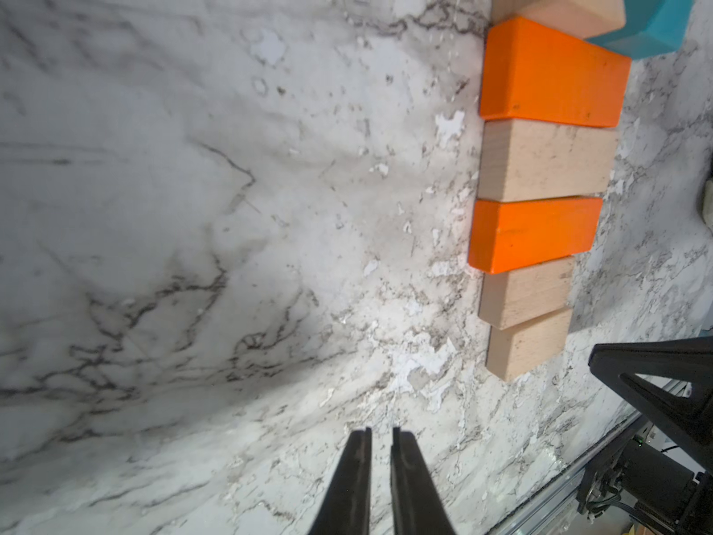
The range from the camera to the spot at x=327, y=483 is 13 cm.
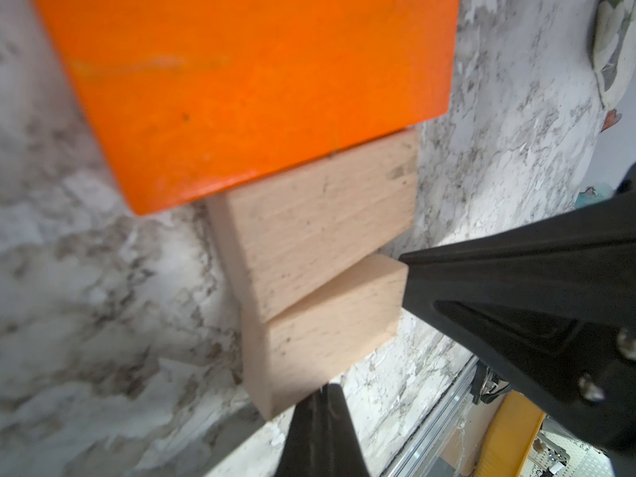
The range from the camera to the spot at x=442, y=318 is 10 cm.
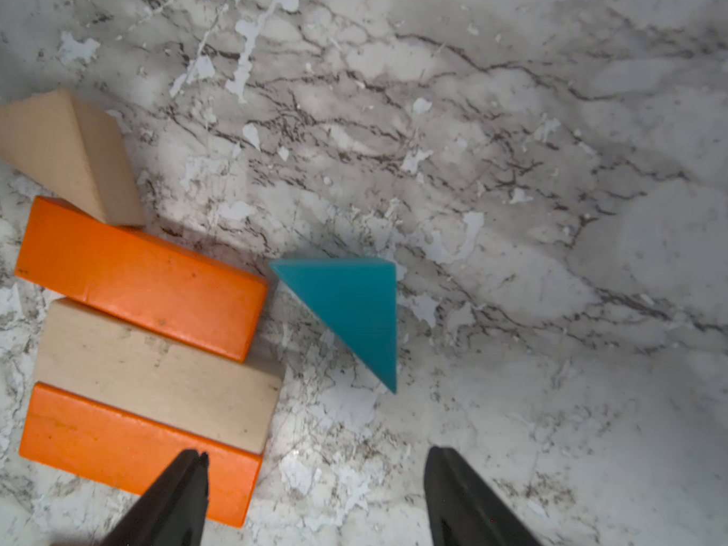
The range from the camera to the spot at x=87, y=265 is 11 cm.
